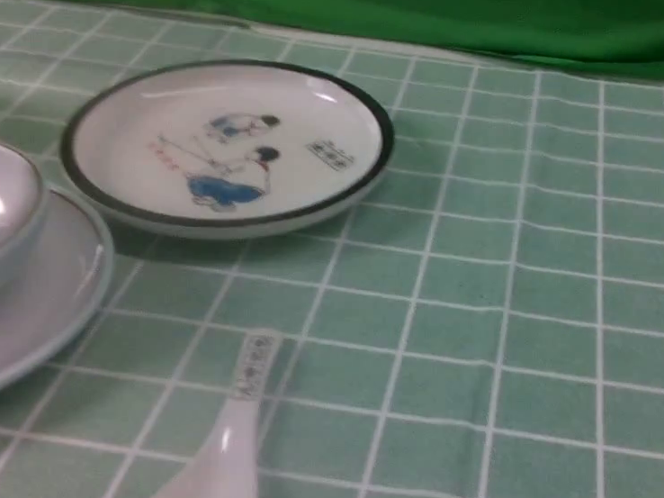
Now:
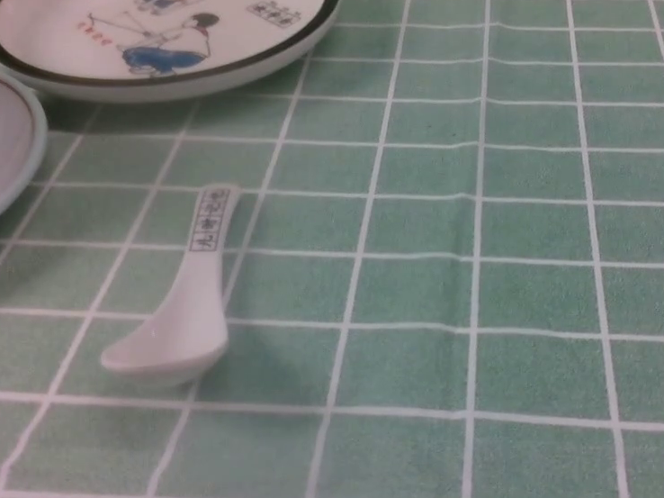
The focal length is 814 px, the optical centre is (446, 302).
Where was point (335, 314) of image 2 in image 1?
[355, 473]
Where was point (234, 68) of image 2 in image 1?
[288, 216]
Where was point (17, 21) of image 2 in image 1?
[94, 137]
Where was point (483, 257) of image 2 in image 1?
[496, 428]
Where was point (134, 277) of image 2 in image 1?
[176, 416]
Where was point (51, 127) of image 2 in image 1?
[116, 255]
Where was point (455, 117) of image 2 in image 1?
[485, 278]
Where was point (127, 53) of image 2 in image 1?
[192, 181]
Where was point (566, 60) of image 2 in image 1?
[592, 229]
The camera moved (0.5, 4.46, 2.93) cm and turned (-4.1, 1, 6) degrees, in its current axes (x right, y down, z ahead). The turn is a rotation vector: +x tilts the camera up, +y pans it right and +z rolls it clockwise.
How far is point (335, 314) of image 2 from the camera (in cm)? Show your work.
Same point in image 1: (355, 473)
Lens distortion: small
With the camera's turn undone = (355, 473) rotated by (4.1, -1, -6) degrees = (357, 423)
Parallax in y = 423 - 314 = 109 px
Pixels from centre = 423 - 302 = 121 px
Depth = (focal length * move down - pixels from centre * move ahead) / parallax = (814 * 4.46 - 121 * 2.93) / 109 = (3630.44 - 354.53) / 109 = 3275.91 / 109 = 30.1 cm
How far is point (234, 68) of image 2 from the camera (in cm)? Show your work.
Same point in image 1: (288, 216)
Lens distortion: small
With the camera's turn undone = (288, 216) rotated by (4.1, -1, -6) degrees = (260, 174)
Parallax in y = 174 - 68 = 106 px
Pixels from centre = 174 - 302 = -128 px
Depth = (focal length * move down - pixels from centre * move ahead) / parallax = (814 * 4.46 - (-128) * 2.93) / 106 = (3630.44 - (-375.04)) / 106 = 4005.48 / 106 = 37.8 cm
